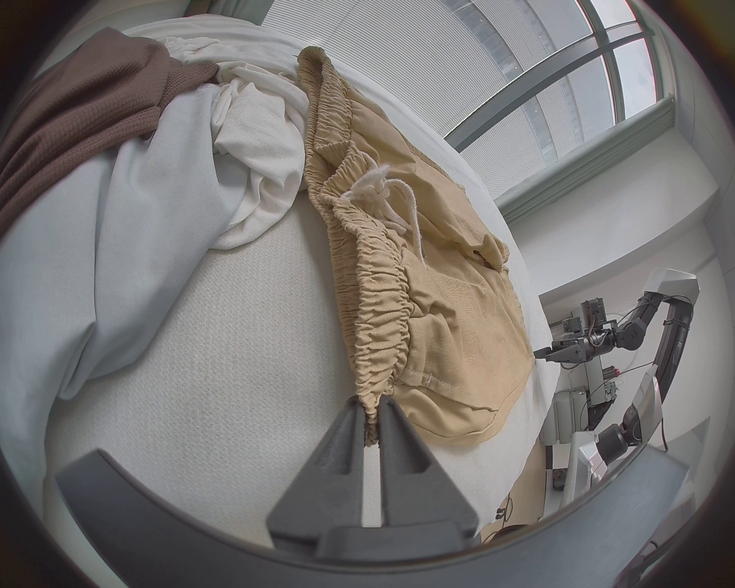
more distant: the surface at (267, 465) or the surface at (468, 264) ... the surface at (468, 264)
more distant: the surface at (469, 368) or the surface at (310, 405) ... the surface at (469, 368)
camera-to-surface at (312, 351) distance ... 9.8 cm
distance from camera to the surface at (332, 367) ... 10.1 cm
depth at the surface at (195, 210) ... 6.9 cm
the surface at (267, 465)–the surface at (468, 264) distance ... 27.6 cm
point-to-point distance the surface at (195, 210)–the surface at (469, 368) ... 23.2 cm
